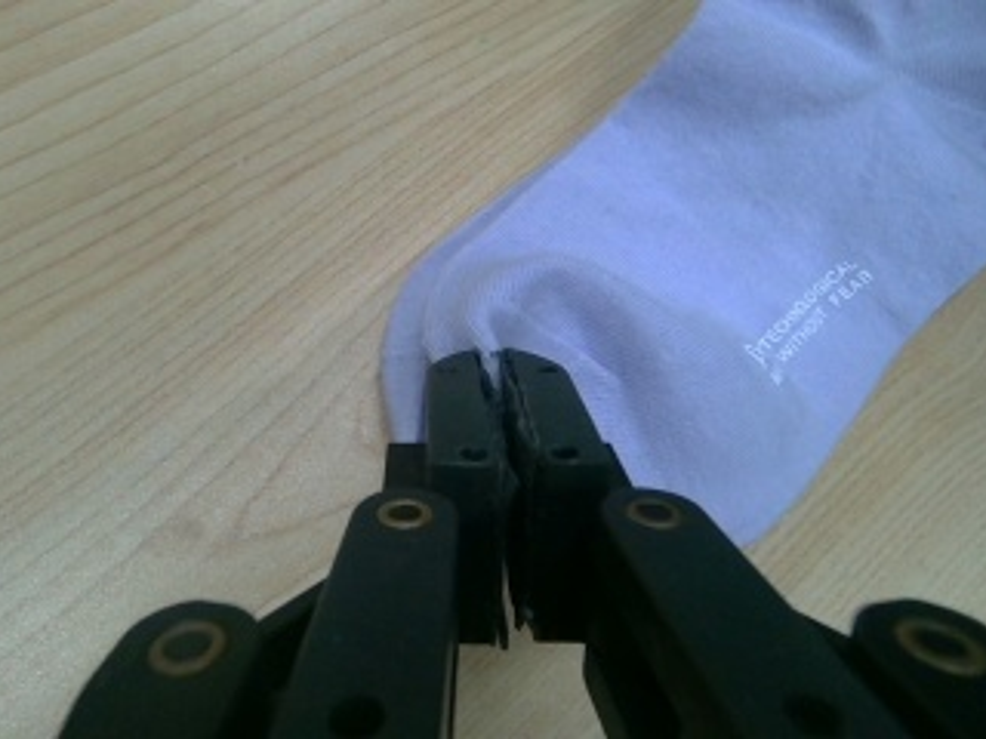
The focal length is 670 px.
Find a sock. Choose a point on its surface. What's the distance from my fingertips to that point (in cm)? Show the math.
Where the fingertips would meet: at (479, 414), depth ≈ 11.4 cm
Sock: at (722, 257), depth ≈ 14.5 cm
Forward = object depth − fingertip depth = 14.5 − 11.4 = 3.1 cm
Right of the fingertips ≈ 5.5 cm
Down from the fingertips ≈ -3.2 cm
Straight-line distance = √(forward² + right² + down²) = √(3.1² + 5.5² + (-3.2)²) = 7.1 cm
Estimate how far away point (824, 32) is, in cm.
15.3
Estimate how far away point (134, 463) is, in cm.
12.3
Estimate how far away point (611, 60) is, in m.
0.17
